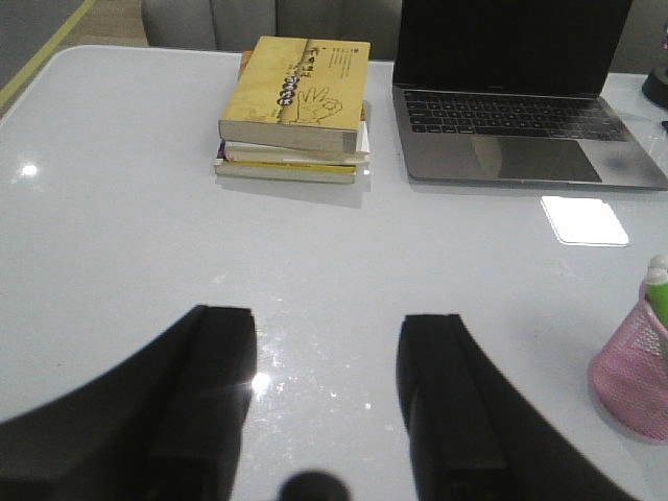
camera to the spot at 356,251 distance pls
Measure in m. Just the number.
0.491
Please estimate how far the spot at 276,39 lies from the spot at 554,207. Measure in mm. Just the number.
406
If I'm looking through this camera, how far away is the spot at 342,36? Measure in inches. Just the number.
40.2
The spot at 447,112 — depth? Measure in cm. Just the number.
67.4
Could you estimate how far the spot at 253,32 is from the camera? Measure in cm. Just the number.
101.1
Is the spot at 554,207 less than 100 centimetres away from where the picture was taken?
Yes
